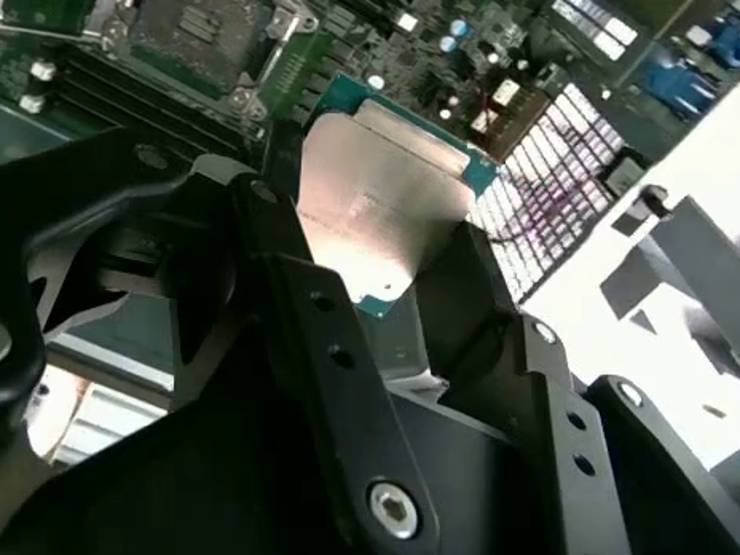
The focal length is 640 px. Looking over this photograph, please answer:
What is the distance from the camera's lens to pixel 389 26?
312 millimetres

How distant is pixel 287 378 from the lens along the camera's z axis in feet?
0.247

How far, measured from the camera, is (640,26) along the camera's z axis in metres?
0.229

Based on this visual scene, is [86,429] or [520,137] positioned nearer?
[520,137]

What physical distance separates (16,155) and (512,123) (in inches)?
9.98

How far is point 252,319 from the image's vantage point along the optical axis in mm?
88

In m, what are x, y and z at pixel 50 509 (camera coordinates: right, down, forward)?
(-0.028, 0.021, 0.055)

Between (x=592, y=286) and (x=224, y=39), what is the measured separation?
21.3 cm

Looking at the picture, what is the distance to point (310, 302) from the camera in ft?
0.279

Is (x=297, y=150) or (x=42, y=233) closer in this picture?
(x=42, y=233)

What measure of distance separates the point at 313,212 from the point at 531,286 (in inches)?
4.50

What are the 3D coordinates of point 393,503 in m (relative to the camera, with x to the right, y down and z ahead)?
(0.002, 0.023, 0.065)

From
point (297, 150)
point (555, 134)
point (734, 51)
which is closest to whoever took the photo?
point (297, 150)

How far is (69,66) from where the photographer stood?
31.4cm

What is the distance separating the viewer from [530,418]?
95mm

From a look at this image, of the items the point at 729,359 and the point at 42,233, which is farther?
the point at 729,359

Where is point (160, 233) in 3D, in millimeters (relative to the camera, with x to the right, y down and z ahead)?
(-34, -7, 100)

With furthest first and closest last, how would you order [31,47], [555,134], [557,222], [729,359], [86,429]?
[86,429] → [729,359] → [31,47] → [555,134] → [557,222]

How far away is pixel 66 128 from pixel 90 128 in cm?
1.4

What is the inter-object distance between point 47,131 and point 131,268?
10.95 inches

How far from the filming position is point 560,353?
0.388 feet

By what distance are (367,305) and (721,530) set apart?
9.1cm

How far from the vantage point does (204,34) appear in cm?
31.1
